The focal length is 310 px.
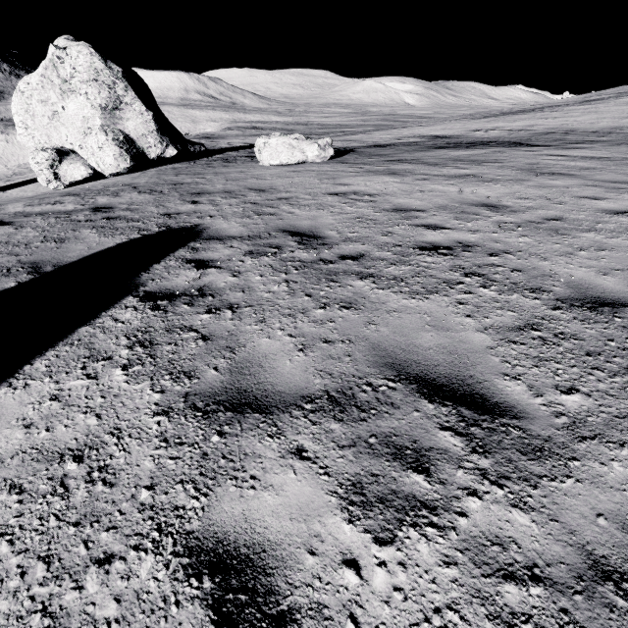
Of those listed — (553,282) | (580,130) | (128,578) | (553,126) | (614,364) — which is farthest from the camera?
(553,126)

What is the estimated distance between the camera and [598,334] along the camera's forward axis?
3117 millimetres

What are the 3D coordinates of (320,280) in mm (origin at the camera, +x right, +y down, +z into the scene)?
(87, -462, 4289)

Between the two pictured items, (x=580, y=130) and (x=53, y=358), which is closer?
(x=53, y=358)

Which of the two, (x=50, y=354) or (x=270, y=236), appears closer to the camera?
(x=50, y=354)

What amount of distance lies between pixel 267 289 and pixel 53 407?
2413mm

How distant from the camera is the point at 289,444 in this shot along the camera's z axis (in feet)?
7.27

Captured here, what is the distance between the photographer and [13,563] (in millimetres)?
1704

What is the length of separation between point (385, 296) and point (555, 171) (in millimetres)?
9030

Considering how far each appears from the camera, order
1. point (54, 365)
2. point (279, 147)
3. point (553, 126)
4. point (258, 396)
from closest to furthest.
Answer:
point (258, 396) → point (54, 365) → point (279, 147) → point (553, 126)

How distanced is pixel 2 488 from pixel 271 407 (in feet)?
5.87

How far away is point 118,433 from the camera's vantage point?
92.1 inches

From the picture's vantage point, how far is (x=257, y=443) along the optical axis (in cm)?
223

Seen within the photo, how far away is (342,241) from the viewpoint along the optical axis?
5.45 m

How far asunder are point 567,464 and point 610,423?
0.59 m

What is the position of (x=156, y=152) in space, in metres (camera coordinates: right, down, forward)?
(-7.96, -8.16, 15.87)

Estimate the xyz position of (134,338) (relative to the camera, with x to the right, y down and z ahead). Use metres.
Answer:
(-1.88, 0.25, 3.30)

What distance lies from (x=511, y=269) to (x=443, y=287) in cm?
116

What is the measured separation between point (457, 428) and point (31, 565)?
8.82ft

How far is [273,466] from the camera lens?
208cm

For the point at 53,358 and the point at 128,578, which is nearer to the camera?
the point at 128,578

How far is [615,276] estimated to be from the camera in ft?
13.3

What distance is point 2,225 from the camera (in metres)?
7.00
